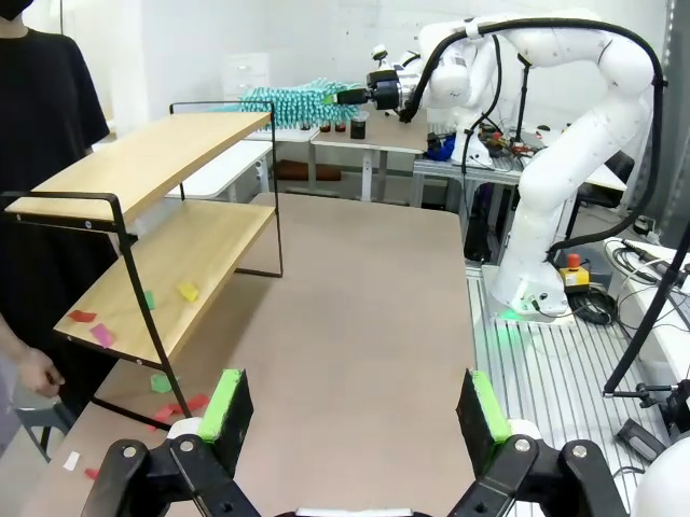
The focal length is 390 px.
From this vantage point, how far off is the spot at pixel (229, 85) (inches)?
Approximately 77.3 inches.
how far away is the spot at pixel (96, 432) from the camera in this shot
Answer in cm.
Approximately 46.4 centimetres.
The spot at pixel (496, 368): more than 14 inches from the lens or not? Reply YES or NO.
YES.
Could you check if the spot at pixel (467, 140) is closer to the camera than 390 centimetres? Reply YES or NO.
YES.
